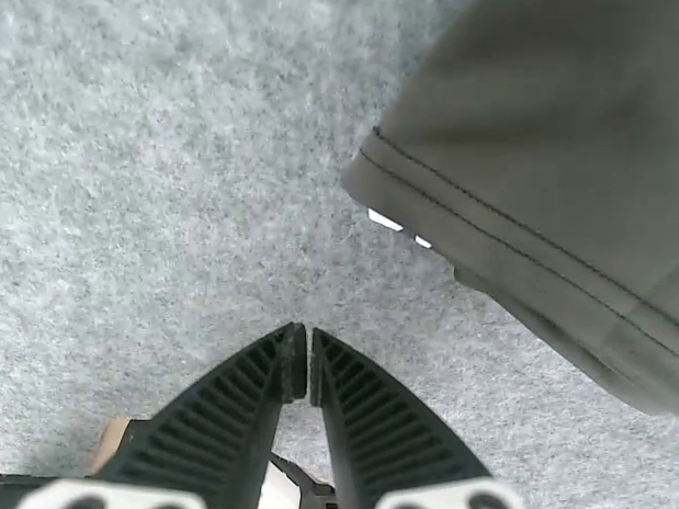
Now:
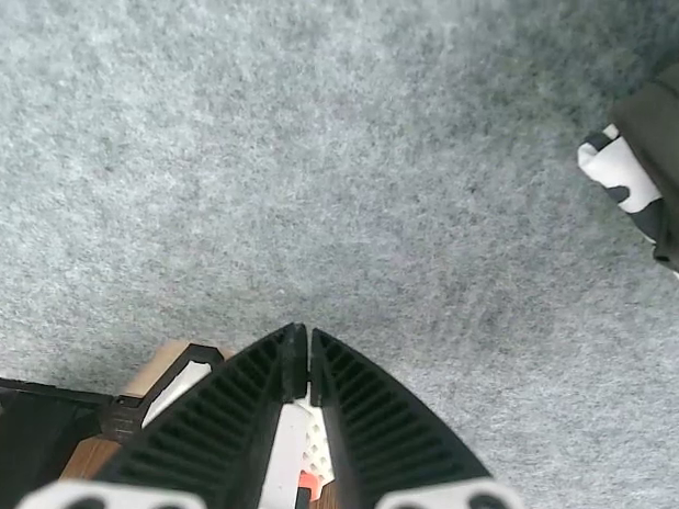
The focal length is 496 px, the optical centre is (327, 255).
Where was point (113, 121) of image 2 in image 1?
[6, 245]
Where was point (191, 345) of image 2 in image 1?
[130, 420]
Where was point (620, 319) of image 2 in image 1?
[485, 340]
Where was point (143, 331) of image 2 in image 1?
[85, 415]
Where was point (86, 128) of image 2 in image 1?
out of view
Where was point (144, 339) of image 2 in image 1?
[89, 422]
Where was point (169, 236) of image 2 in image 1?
[78, 329]
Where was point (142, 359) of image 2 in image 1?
[93, 440]
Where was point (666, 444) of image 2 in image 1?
[594, 453]
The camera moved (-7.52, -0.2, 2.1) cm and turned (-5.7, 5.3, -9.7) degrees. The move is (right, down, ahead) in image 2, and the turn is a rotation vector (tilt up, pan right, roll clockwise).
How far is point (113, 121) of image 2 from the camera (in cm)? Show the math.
Match in image 1: (6, 245)
Lens distortion: small
With the camera's turn undone = (6, 245) rotated by (5.7, -5.3, 9.7) degrees = (-57, 130)
Disparity in x = -57 - 113 = -170 px
Pixels from centre = -57 - 327 = -384 px
Depth = (focal length × move right - pixels from centre × move ahead) / disparity = (496 × (-7.52) - (-384) × 2.1) / (-170) = (-3729.92 - (-806.4)) / (-170) = -2923.52 / (-170) = 17.2 cm
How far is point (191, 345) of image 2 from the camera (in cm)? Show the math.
Match in image 1: (130, 420)
Lens distortion: small
With the camera's turn undone = (130, 420) rotated by (5.7, -5.3, 9.7) degrees = (59, 333)
Disparity in x = 59 - 191 = -132 px
Pixels from centre = 59 - 327 = -268 px
Depth = (focal length × move right - pixels from centre × move ahead) / disparity = (496 × (-7.52) - (-268) × 2.1) / (-132) = (-3729.92 - (-562.8)) / (-132) = -3167.12 / (-132) = 24.0 cm
